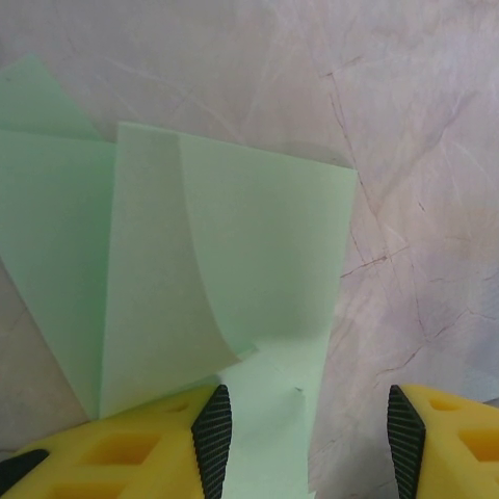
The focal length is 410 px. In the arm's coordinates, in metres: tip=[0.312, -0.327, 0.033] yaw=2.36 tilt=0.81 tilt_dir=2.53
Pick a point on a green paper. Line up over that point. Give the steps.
Green paper: pixel (43, 186)
Going straight down, the gripper lands at: (264, 377)
Offset right in the image ≈ -0.039 m
Offset up in the image ≈ 0.052 m
Image right, in the arm's axes = (cos(yaw), sin(yaw)) = (cos(2.36), sin(2.36)) = (-0.710, 0.704)
Image up, in the arm's axes = (-sin(yaw), cos(yaw)) = (-0.704, -0.710)
Move = offset right × image right + offset up × image up = -0.039 × (-0.710, 0.704) + 0.052 × (-0.704, -0.710) = (-0.009, -0.064) m
Goal = tip + move = (0.312, -0.327) + (-0.009, -0.064) = (0.303, -0.391) m
Distance to move = √((-0.009)² + (-0.064)²) = 0.065 m
Lined up already (within 0.02 m)? 0.065 ≥ 0.02, so no
